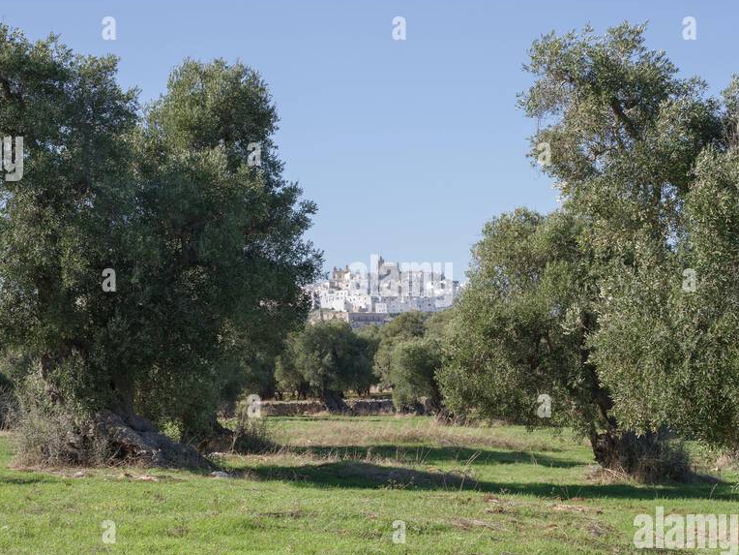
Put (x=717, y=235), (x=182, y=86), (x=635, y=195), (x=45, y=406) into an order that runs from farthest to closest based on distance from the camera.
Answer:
(x=182, y=86) → (x=45, y=406) → (x=635, y=195) → (x=717, y=235)

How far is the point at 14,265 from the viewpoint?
27.8 metres

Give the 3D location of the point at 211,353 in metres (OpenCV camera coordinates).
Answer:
(-5.22, 2.51, 30.50)

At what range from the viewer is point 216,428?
4021 cm

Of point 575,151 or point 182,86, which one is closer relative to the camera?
point 575,151

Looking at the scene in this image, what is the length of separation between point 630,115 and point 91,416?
751 inches

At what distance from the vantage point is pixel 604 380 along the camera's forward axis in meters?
22.4

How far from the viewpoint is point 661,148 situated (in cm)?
2456

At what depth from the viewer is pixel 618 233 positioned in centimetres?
2594

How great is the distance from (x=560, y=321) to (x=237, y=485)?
13546 millimetres

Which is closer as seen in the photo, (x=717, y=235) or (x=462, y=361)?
(x=717, y=235)

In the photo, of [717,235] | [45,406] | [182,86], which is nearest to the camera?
[717,235]

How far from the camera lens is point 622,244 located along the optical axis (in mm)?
25857

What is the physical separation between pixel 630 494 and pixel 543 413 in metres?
4.55

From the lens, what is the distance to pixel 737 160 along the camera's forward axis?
20.5 metres

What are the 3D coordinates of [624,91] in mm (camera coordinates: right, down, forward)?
(7486, -5439, 27056)

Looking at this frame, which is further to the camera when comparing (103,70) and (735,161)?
(103,70)

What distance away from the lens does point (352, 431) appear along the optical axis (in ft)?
164

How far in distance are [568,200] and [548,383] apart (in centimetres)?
764

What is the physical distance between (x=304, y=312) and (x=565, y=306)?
1181 centimetres

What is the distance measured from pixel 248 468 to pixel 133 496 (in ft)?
32.9

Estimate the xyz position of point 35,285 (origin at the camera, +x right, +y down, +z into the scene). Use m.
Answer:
(-10.16, 0.25, 28.37)

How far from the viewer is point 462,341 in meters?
34.5
